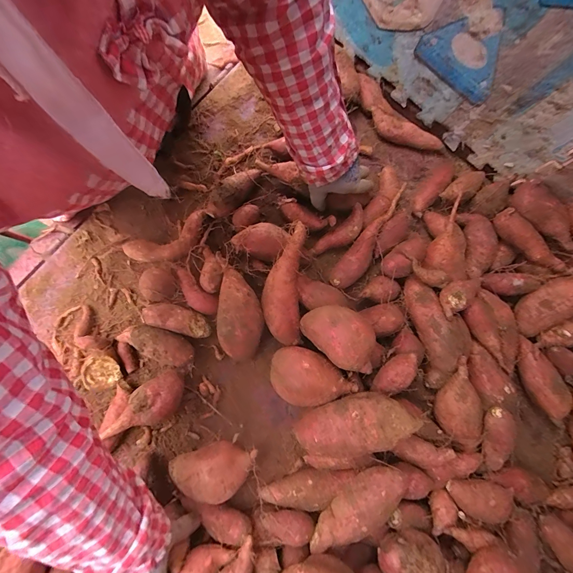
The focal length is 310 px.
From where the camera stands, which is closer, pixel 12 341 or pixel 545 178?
pixel 12 341

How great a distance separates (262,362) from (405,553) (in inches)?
13.07

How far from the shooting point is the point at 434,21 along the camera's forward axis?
1.533 feet

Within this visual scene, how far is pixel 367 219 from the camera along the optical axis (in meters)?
0.562

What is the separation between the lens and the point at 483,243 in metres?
0.552

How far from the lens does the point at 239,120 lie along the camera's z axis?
2.041 ft

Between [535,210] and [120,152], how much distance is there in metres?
0.610

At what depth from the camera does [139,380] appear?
0.534 metres

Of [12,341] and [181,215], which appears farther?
[181,215]

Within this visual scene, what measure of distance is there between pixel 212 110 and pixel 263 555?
773mm

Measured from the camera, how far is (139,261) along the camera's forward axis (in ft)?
1.799

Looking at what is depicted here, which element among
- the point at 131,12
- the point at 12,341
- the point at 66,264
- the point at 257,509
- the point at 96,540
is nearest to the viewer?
the point at 131,12

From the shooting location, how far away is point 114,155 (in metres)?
0.214

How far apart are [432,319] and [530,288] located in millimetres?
199

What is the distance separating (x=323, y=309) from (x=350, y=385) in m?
0.129

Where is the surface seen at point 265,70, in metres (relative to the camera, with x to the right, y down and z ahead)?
(-0.024, -0.242, 0.346)

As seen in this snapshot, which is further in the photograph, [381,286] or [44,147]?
[381,286]

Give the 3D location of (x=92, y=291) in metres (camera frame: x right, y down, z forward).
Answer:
(-0.343, 0.010, 0.545)

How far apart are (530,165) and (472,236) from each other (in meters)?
0.146

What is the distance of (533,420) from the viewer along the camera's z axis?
0.570 metres

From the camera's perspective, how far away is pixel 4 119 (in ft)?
0.600

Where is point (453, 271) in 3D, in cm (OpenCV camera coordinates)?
(28.8, -2.6, 53.0)

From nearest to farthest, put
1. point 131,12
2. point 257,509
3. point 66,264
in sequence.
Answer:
point 131,12
point 257,509
point 66,264
